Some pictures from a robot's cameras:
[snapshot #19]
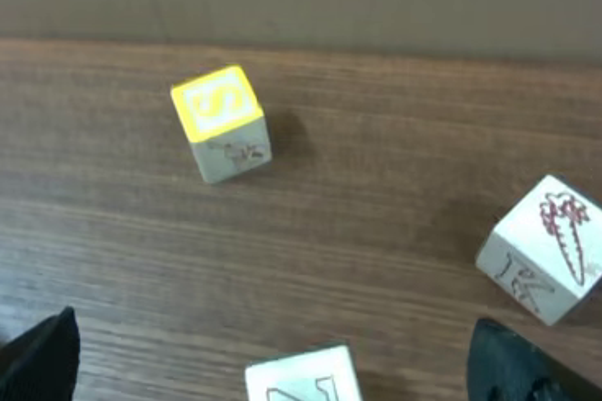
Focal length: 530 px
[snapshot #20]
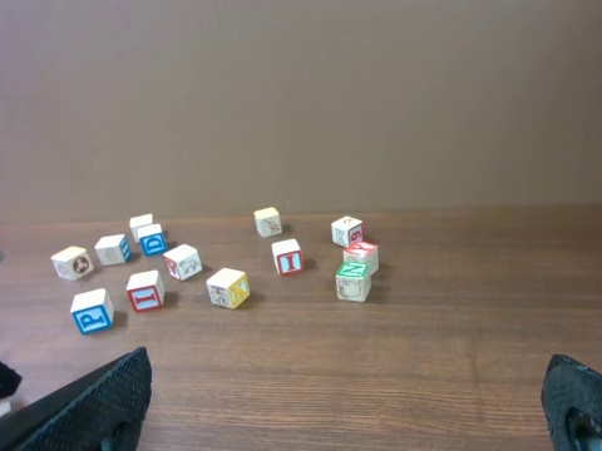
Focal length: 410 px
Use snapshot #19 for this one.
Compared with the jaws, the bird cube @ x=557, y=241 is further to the right in the image.
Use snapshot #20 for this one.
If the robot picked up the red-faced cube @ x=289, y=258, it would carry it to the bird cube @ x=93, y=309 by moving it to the left in the frame.
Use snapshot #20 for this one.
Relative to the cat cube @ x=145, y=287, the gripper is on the right.
